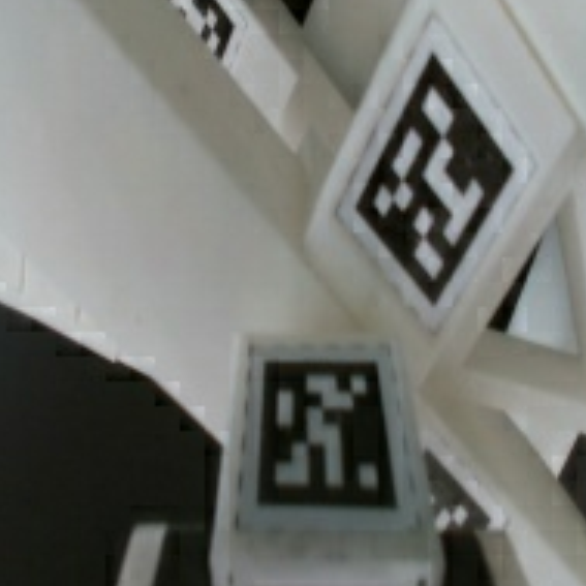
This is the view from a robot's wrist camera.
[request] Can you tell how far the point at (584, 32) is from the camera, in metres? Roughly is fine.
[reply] 0.08 m.
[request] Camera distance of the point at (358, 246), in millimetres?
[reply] 90 mm.
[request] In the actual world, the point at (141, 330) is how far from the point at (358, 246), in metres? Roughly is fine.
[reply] 0.04 m.
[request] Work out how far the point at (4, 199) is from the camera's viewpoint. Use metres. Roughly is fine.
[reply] 0.08 m.
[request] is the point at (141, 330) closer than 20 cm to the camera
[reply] Yes.
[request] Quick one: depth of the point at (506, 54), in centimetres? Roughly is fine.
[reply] 8 cm.
